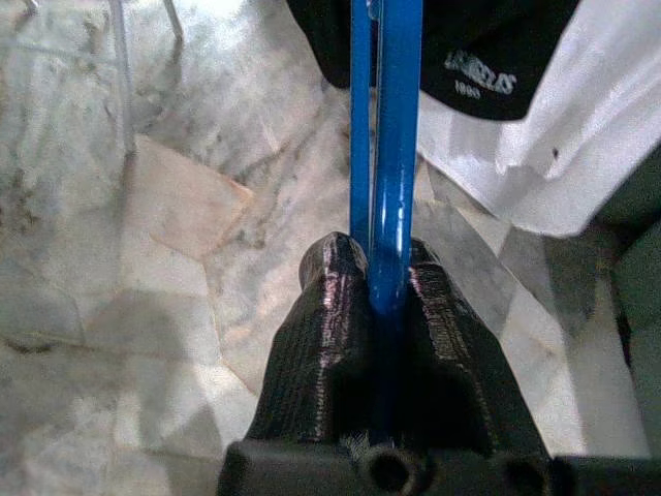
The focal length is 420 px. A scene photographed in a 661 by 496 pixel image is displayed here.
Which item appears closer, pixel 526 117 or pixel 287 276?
pixel 526 117

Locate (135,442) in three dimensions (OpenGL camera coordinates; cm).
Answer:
(-31.7, -32.8, -68.8)

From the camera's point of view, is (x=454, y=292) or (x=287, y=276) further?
(x=287, y=276)

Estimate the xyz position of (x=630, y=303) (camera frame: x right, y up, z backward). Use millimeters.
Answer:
(637, -126, -879)

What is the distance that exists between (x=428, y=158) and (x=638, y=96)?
0.47m

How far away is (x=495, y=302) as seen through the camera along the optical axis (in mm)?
892

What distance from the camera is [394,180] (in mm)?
66

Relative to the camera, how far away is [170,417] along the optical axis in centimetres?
70.9

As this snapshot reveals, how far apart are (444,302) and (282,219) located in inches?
33.38

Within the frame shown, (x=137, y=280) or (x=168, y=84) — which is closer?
(x=137, y=280)

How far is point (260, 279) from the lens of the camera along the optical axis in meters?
0.83

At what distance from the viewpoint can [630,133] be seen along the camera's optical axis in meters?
0.59

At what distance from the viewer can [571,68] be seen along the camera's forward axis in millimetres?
571

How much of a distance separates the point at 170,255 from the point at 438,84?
0.58 metres

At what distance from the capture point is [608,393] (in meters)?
0.84

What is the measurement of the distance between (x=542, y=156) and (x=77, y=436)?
0.90m

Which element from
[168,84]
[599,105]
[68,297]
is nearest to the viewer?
[599,105]

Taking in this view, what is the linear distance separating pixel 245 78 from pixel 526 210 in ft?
2.47

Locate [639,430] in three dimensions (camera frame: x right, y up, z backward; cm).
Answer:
(60.9, -36.5, -81.8)

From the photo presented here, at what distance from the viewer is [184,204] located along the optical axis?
2.919 ft

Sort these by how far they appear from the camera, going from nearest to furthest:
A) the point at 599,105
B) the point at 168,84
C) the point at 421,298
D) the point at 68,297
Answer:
the point at 421,298 → the point at 599,105 → the point at 68,297 → the point at 168,84

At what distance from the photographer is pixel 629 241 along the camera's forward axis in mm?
952

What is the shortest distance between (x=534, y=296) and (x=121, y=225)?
88.3 cm
